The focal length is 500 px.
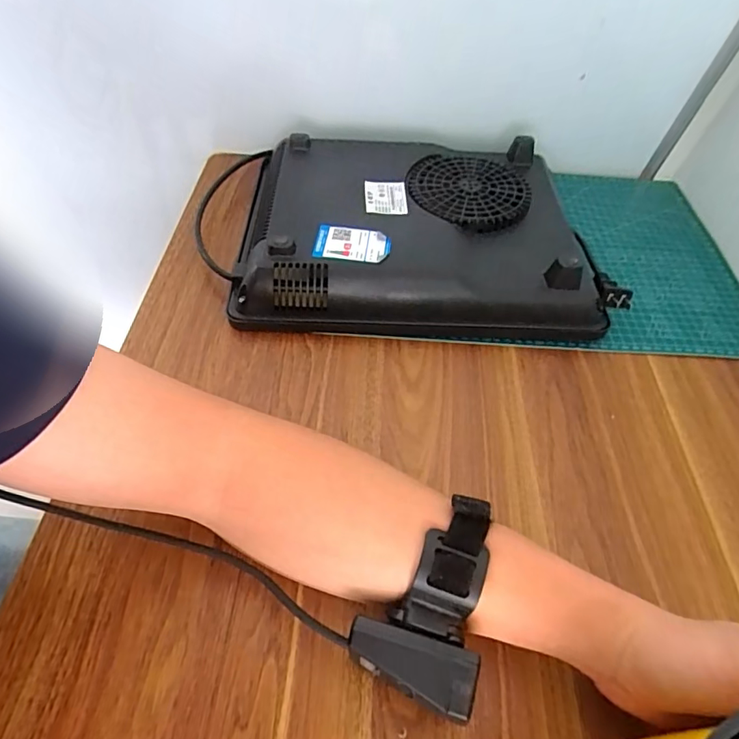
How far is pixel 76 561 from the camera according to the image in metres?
0.318

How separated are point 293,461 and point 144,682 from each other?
0.149m

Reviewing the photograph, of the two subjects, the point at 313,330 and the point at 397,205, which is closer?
the point at 313,330

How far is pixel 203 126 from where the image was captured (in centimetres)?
111.8

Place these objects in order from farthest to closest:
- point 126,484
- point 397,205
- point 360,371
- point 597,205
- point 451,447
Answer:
1. point 597,205
2. point 397,205
3. point 360,371
4. point 451,447
5. point 126,484

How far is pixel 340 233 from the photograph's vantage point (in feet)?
1.484

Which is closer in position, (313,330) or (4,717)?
(4,717)

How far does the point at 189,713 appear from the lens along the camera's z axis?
27.4 centimetres

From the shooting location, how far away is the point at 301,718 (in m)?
0.275

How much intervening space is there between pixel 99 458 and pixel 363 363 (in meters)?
0.236

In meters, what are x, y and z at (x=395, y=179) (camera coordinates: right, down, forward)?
(0.026, -0.195, 0.515)

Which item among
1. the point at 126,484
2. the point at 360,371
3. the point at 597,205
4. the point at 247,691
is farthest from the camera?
the point at 597,205

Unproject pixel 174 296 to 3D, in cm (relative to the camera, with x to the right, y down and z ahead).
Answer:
(-18.3, -6.9, 47.0)

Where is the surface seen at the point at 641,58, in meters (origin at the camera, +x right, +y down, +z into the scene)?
(0.334, -0.381, 0.613)

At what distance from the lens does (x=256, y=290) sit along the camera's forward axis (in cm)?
44.7

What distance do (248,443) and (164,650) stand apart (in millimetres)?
131

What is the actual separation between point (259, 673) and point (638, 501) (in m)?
0.286

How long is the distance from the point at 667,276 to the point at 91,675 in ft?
1.962

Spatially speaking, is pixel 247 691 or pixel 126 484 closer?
pixel 126 484

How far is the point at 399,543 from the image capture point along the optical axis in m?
0.272

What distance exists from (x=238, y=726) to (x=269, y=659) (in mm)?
35

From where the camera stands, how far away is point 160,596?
1.010 feet

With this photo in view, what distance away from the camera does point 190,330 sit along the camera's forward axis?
0.443 metres
